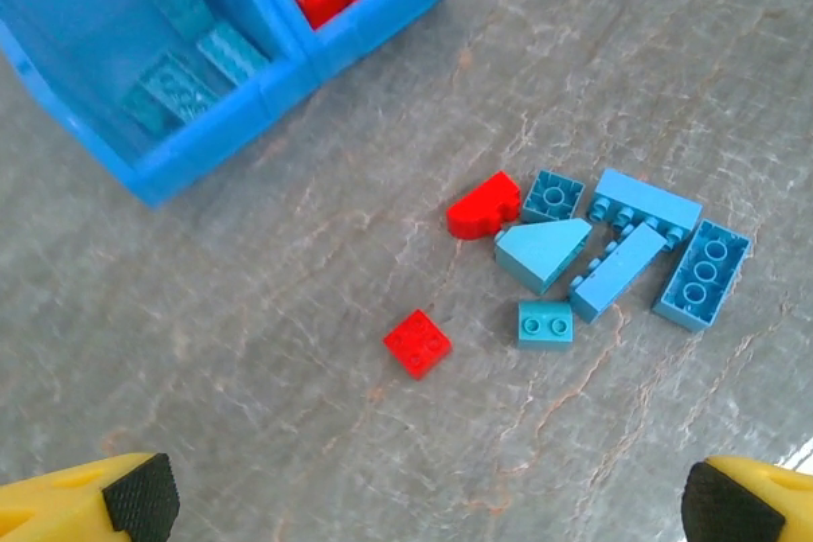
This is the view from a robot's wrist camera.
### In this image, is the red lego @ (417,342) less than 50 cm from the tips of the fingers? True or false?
True

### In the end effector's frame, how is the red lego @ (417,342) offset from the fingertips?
Left by 0.8 cm, down by 10.4 cm, forward by 21.1 cm

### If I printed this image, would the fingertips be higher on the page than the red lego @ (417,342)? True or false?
False

